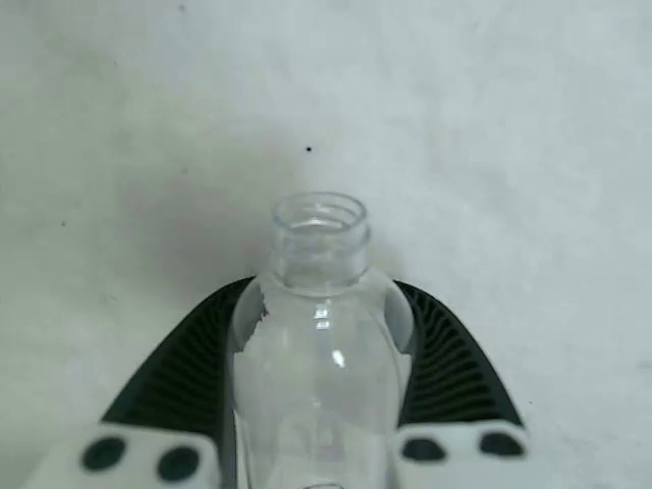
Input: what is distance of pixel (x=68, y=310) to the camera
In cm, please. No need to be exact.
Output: I'd estimate 13 cm.
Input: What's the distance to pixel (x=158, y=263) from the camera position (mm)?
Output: Estimated at 126 mm.
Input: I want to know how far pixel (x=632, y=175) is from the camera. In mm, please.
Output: The camera is 110 mm from pixel (x=632, y=175).
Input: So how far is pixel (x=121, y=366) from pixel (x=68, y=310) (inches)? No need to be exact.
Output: Best guess: 1 in.
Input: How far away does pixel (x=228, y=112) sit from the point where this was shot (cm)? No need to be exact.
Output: 11 cm or so.
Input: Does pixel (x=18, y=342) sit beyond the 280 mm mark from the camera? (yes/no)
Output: no
